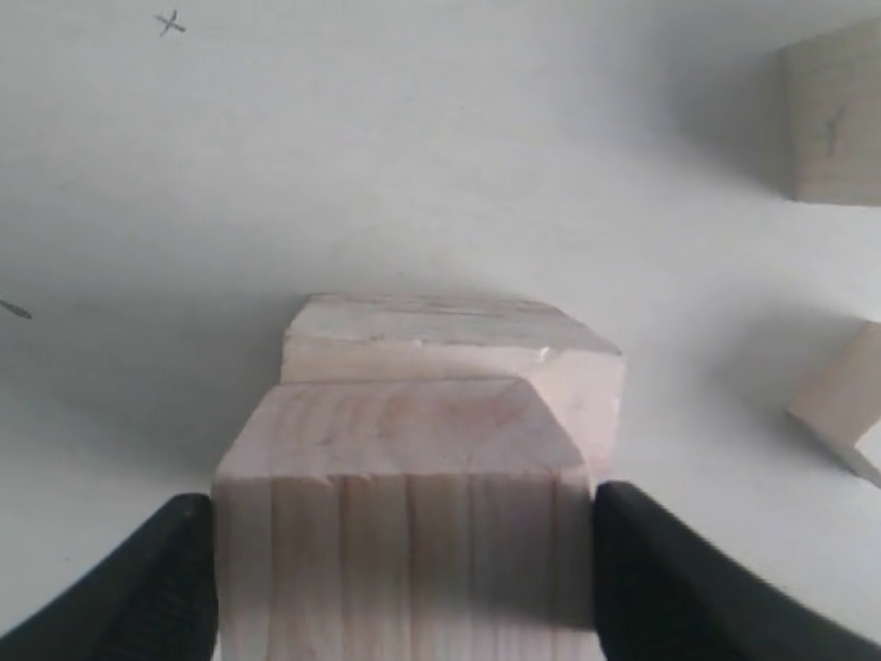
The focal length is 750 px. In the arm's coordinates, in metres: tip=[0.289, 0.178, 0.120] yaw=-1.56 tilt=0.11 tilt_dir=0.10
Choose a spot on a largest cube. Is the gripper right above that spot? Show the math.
Largest cube: at (446, 341)
Spot straight below the gripper: (399, 547)
Gap right in the picture ≈ 0.011 m
Gap up in the picture ≈ 0.019 m
Picture right, in the arm's axes = (cos(yaw), sin(yaw)) = (cos(-1.56), sin(-1.56)) = (0.011, -1.000)
Picture up, in the arm's axes = (-sin(yaw), cos(yaw)) = (1.000, 0.011)
Move = gap right * picture right + gap up * picture up = 0.011 * (0.011, -1.000) + 0.019 * (1.000, 0.011) = (0.019, -0.011) m
Goal = tip + move = (0.289, 0.178) + (0.019, -0.011) = (0.308, 0.167) m
Length of the move = sqrt(0.019^2 + (-0.011)^2) = 0.022 m
Lined up (within 0.02 m)? 0.022 >= 0.02, so no
